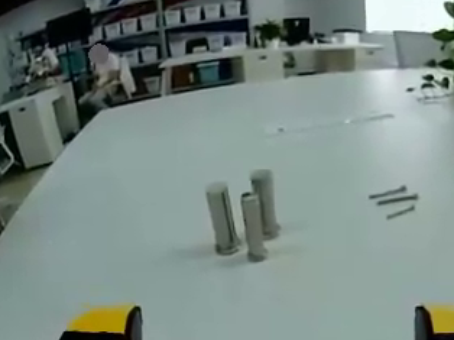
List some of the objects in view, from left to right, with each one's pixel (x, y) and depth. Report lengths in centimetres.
- black monitor: [75, 26], 297.1 cm
- white storage bin: [148, 22], 437.3 cm
- white storage bin: [191, 13], 445.3 cm
- white storage bin: [211, 12], 451.3 cm
- metal cylinder: [226, 238], 27.1 cm
- white storage bin: [232, 9], 459.0 cm
- metal cylinder: [250, 203], 24.3 cm
- metal cylinder: [262, 180], 26.8 cm
- green potted plant: [269, 34], 314.2 cm

